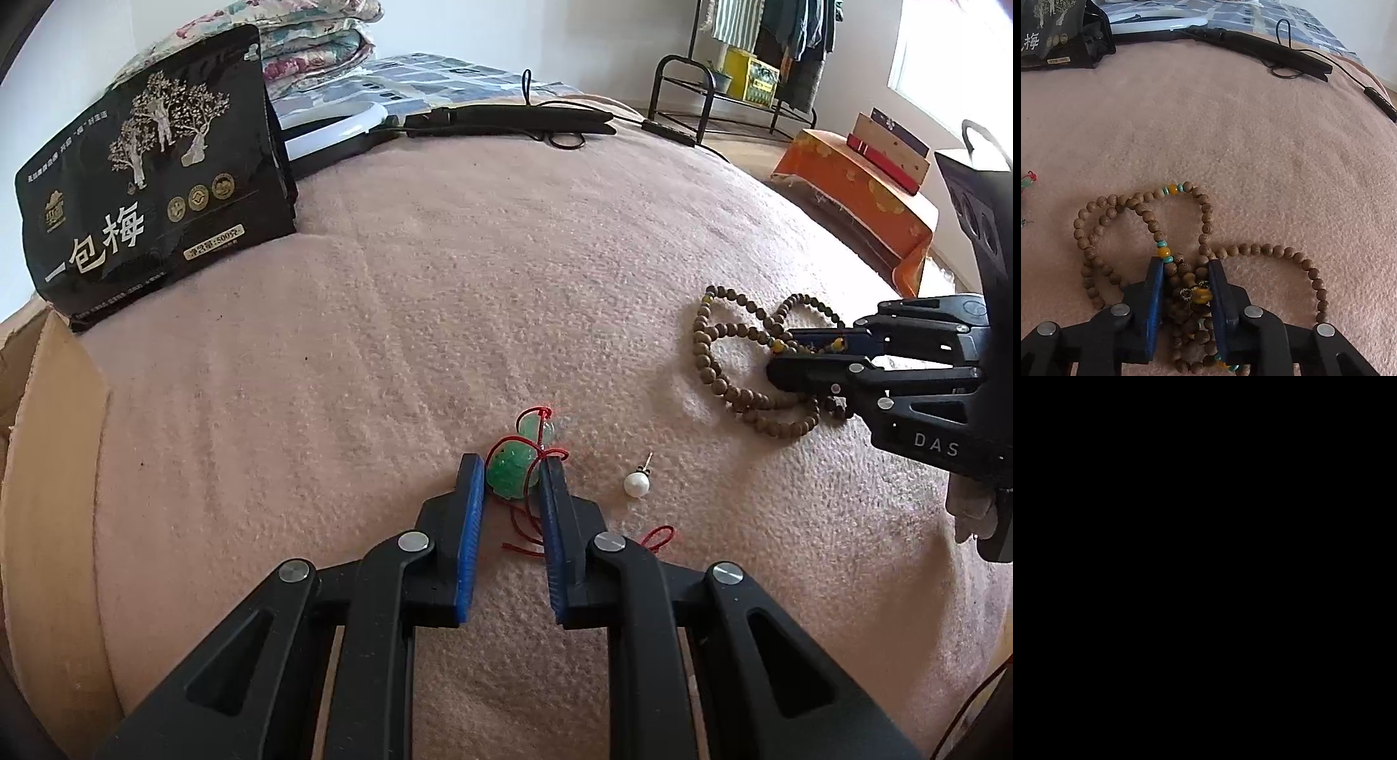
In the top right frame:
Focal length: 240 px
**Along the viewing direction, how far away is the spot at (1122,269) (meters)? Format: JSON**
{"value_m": 0.12}

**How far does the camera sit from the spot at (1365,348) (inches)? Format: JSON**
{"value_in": 4}

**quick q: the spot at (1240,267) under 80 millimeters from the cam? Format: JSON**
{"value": false}

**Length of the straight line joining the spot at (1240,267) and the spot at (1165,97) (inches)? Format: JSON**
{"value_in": 7}

